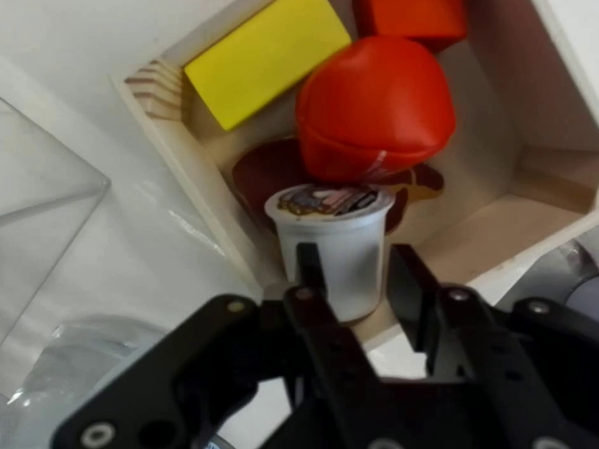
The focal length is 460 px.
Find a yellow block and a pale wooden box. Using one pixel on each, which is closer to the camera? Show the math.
Yellow block: at (285, 40), depth ≈ 17.5 cm
Pale wooden box: at (533, 162), depth ≈ 19.6 cm
Comparison: 17.5 < 19.6
Answer: yellow block
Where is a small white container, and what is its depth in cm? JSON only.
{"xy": [328, 216], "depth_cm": 16.4}
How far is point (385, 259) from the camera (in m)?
0.216
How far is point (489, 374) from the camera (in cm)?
8.9
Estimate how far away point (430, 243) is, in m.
0.213
